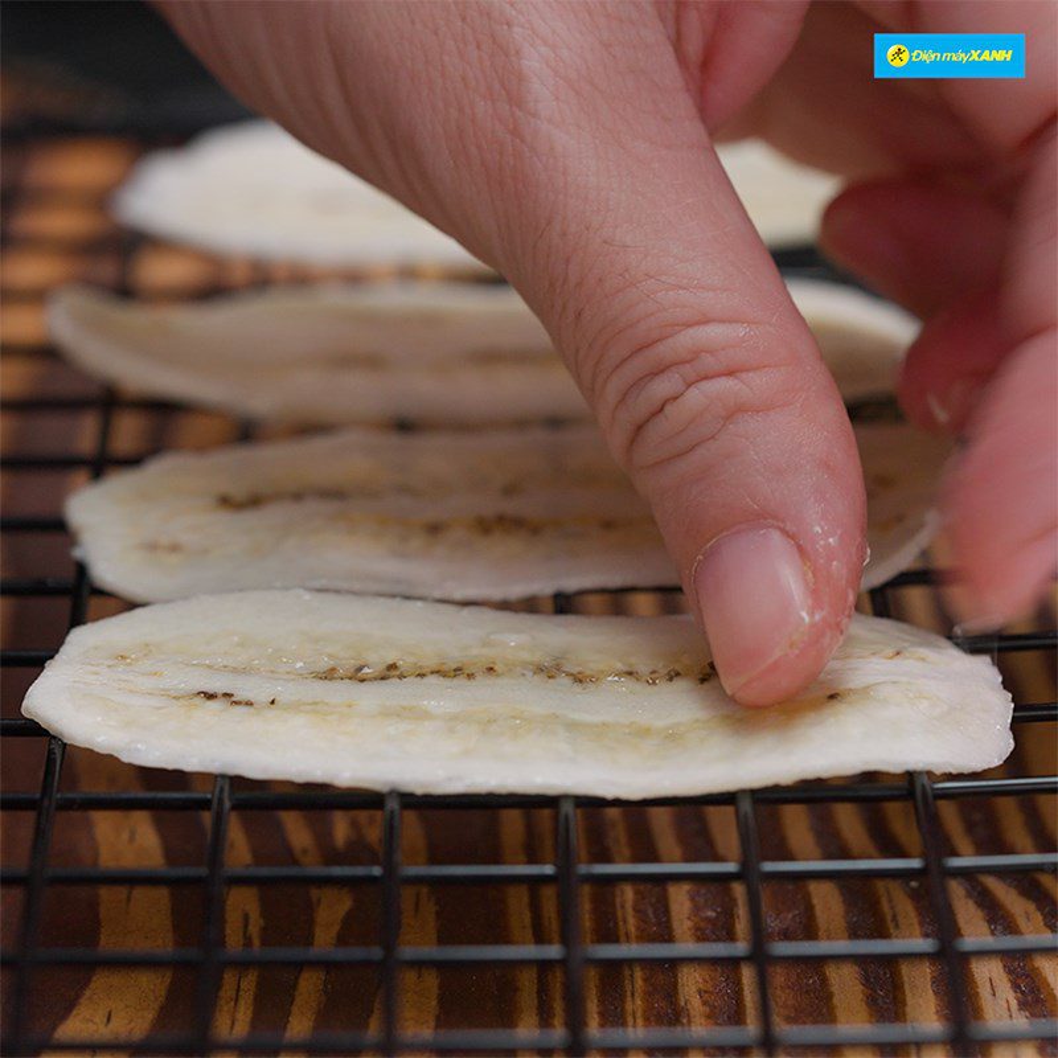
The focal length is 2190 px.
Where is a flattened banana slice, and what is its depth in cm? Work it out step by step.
Pixel: (499, 697)
Opposite edges: (36, 684), (1008, 717)
Apparent size = √((1008 − 36)² + (717 − 684)²) = 973 px
Physical size ≈ 9.4 cm
Depth = focal length × physical size / apparent size = 2190 × 9.4 / 973 = 21.2 cm
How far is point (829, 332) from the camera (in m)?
0.290
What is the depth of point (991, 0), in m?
0.219
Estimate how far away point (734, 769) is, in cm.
20.2
